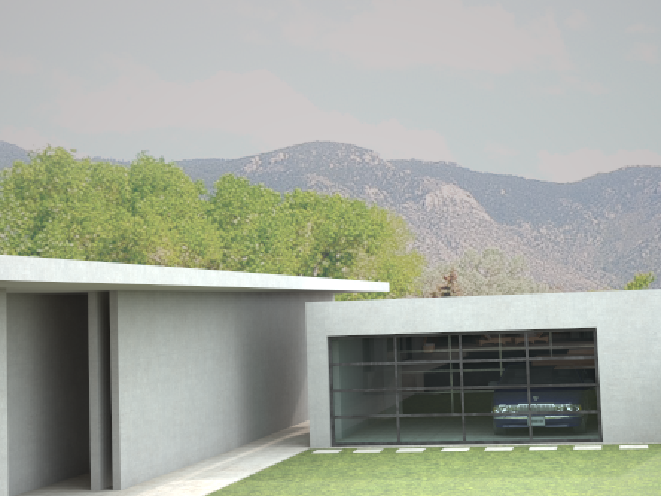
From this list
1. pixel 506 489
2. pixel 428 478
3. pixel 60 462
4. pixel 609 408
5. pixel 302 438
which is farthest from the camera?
pixel 302 438

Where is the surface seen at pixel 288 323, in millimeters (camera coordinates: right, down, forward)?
(-972, 1736, 30388)

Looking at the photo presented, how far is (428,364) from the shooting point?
25257 millimetres

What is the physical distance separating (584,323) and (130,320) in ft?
28.7

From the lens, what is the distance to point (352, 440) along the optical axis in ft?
83.7

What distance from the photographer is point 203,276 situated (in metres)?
19.5

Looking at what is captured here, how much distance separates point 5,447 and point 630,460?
10.3 m

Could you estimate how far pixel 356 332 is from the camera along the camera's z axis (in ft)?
83.4

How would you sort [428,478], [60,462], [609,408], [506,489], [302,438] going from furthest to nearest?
[302,438]
[609,408]
[60,462]
[428,478]
[506,489]

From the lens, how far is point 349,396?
25.6 meters

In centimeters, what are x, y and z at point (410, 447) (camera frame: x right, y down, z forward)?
(151, 375, 2508)

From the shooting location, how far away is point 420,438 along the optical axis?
82.8 ft

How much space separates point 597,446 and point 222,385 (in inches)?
278

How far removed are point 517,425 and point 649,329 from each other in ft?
9.98

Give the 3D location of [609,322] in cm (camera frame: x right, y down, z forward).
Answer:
(517, 137, 2442)

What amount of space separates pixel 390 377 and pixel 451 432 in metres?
1.55

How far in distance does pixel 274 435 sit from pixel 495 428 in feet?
17.9

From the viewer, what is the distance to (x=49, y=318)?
2127 centimetres

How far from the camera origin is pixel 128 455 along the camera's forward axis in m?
20.4

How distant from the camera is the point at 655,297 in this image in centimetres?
2425

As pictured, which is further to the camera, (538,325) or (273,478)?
(538,325)

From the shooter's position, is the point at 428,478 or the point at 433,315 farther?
the point at 433,315

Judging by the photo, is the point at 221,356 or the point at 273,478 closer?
the point at 273,478
